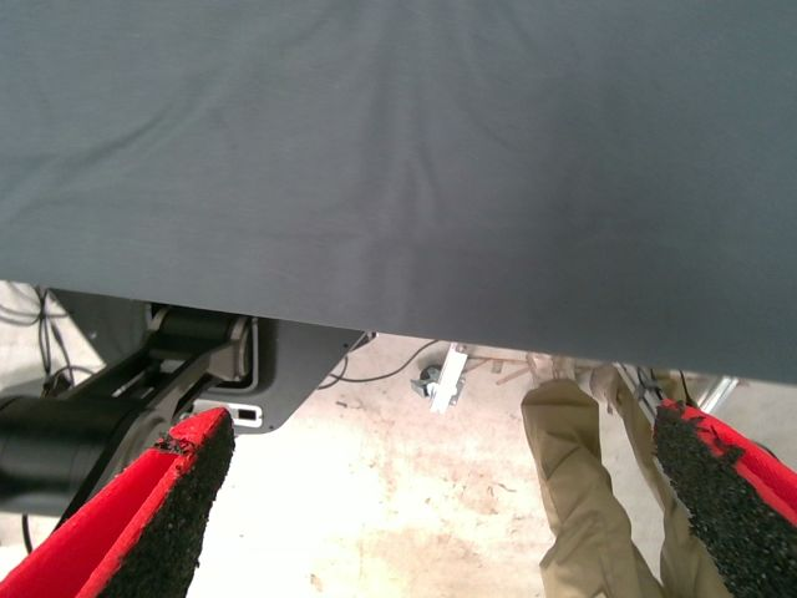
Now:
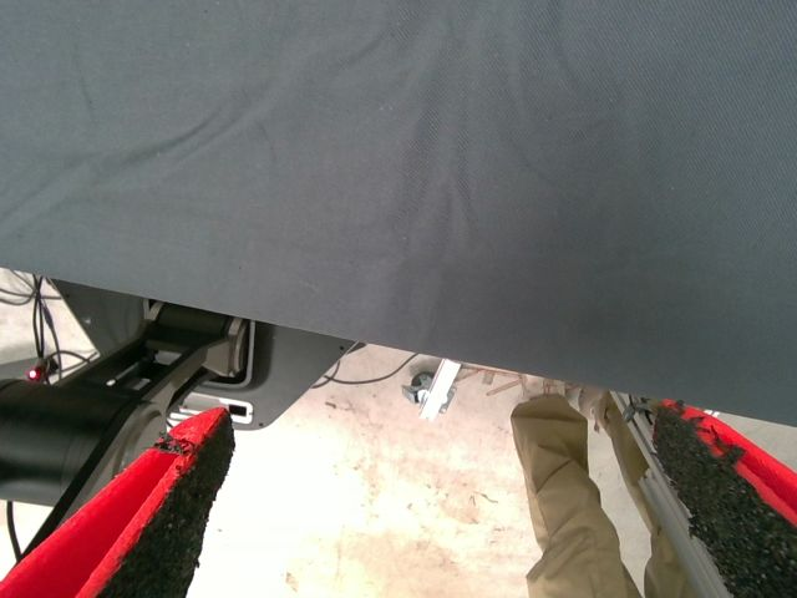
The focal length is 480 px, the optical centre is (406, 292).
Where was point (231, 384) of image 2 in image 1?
[237, 388]
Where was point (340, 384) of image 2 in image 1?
[349, 383]
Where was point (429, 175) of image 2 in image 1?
[390, 150]
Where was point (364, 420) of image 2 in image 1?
[376, 417]
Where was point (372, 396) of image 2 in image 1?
[383, 393]
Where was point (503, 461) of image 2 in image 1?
[519, 450]
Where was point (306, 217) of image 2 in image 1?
[272, 203]
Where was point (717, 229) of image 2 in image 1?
[691, 185]
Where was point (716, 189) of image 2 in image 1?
[686, 144]
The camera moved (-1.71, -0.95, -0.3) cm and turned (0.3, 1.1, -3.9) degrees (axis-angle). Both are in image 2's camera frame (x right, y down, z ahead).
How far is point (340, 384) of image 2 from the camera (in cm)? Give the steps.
In image 1: (349, 383)
Lens distortion: small
Without the rotation = (349, 383) rotated by (-0.3, -1.1, 3.9) degrees = (333, 381)
Shift in x = 333 - 340 = -7 px, too small to triangulate
Depth by eye ≈ 134.2 cm
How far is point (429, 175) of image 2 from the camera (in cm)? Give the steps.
In image 1: (390, 150)
Lens distortion: small
Without the rotation = (390, 150) rotated by (-0.3, -1.1, 3.9) degrees = (390, 152)
Shift in x = 390 - 429 = -39 px
Pixels from centre = 390 - 406 = -16 px
Depth = (focal length × move right - pixels from centre × move ahead) / shift = (480 × (-1.71) - (-16) × (-0.3)) / (-39) = (-820.8 - 4.8) / (-39) = -825.6 / (-39) = 21.2 cm
